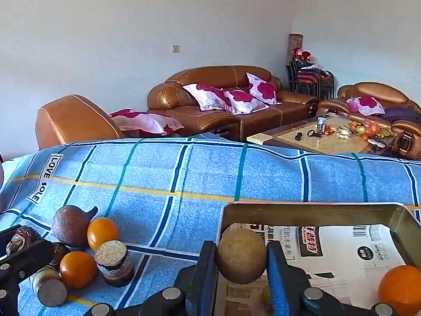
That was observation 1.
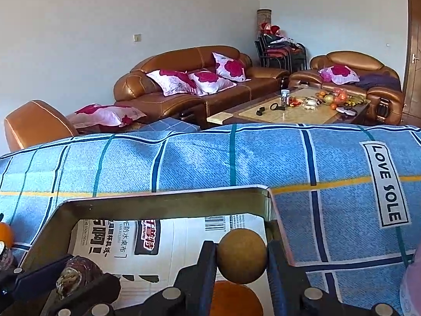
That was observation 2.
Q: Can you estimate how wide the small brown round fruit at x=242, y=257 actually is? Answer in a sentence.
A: The small brown round fruit at x=242, y=257 is approximately 1.0 inches in width.
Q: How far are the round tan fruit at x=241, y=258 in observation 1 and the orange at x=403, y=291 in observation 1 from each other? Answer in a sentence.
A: From the round tan fruit at x=241, y=258 in observation 1 to the orange at x=403, y=291 in observation 1 it is 5.5 inches.
